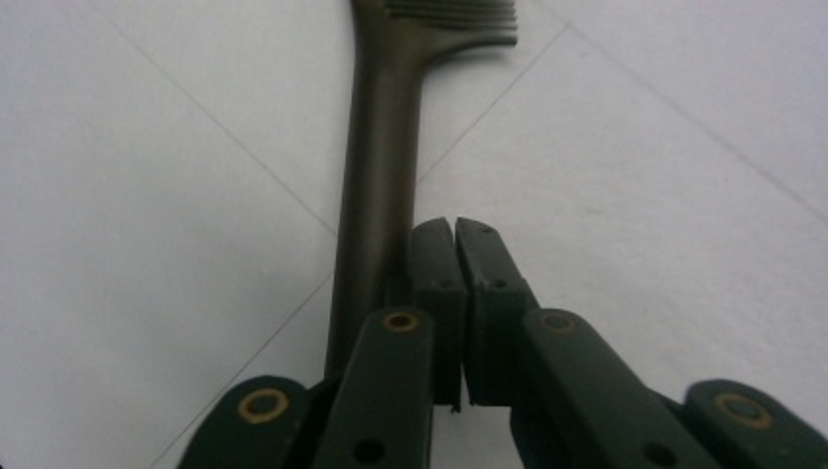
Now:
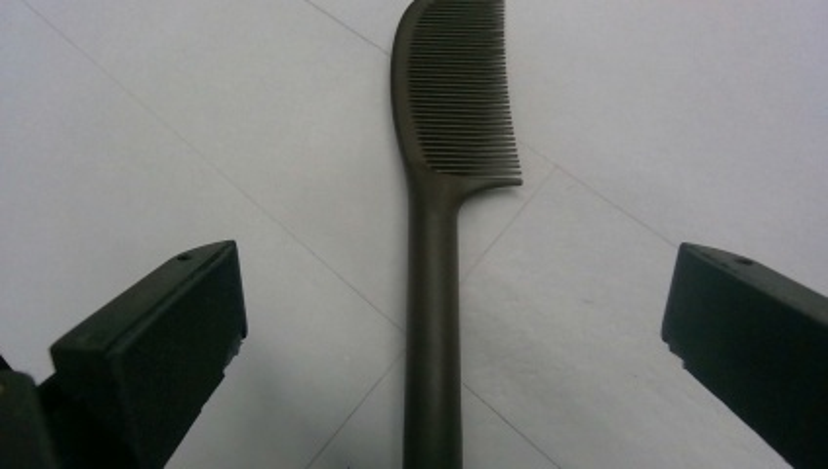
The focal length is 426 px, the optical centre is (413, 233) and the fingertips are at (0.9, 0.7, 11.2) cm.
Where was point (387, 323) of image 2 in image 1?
[320, 227]
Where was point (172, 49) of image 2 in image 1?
out of view
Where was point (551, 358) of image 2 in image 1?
[536, 282]
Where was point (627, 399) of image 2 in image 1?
[632, 339]
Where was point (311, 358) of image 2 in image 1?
[220, 269]
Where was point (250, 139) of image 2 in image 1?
out of view
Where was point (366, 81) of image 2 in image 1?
out of view
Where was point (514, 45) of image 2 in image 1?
out of view
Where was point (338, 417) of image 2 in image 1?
[253, 344]
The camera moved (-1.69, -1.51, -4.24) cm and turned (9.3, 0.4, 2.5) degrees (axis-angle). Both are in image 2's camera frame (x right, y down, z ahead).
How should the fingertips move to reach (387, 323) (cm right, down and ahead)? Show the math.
Match in image 1: (320, 227)
Lens distortion: small
Corrected for the turn = (320, 227) rotated by (-9.3, -0.4, -2.5) degrees = (317, 301)
Parallax in x = 317 - 387 = -70 px
Pixels from centre = 317 - 413 = -96 px
Depth = (focal length * move right - pixels from centre * move ahead) / parallax = (426 * (-1.69) - (-96) * (-4.24)) / (-70) = (-719.94 - 407.04) / (-70) = -1126.98 / (-70) = 16.1 cm
Right of the camera = (x - centre x) * depth / focal length = (387 - 413) * 16.1 / 426 = -1.0 cm
Down from the camera = (y - centre y) * depth / focal length = (323 - 233) * 16.1 / 426 = 3.4 cm
From the fingertips = (right, down, depth) - fingertips = (-1.0, 3.4, 16.1) - (0.9, 0.7, 11.2) = (-1.9, 2.7, 4.9) cm
If I closed now, would that point be between the fingertips? no
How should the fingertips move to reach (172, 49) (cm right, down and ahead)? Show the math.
Match in image 1: out of view, so can't triangulate
Depth by eye ≈ 20.8 cm
Right of the camera ≈ -11.9 cm
Down from the camera ≈ -9.1 cm
From the fingertips = (right, down, depth) - fingertips = (-11.9, -9.1, 20.8) - (0.9, 0.7, 11.2) = (-12.8, -9.8, 9.6) cm
If I closed now, would that point be between the fingertips? no
